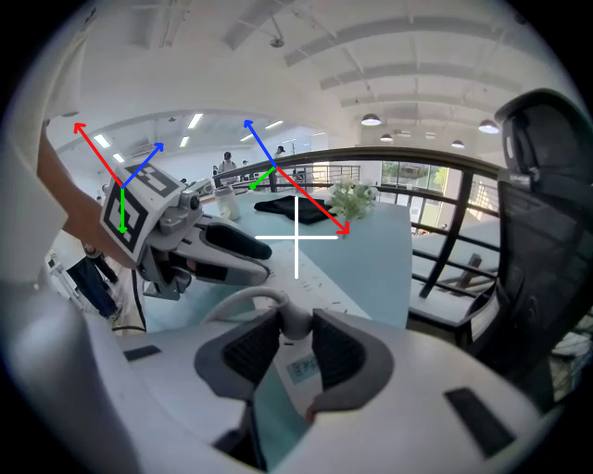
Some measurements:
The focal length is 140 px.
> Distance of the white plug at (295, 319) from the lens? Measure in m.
0.097 m
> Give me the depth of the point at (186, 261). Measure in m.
0.118 m
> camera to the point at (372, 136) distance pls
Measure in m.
4.502 m
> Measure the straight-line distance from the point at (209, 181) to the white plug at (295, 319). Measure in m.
2.357 m
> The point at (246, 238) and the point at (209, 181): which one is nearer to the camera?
The point at (246, 238)
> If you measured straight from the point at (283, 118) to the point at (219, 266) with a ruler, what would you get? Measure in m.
3.922 m
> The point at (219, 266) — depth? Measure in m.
0.128 m
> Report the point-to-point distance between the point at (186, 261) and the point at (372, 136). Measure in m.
6.768 m
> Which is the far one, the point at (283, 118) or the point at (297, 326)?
The point at (283, 118)
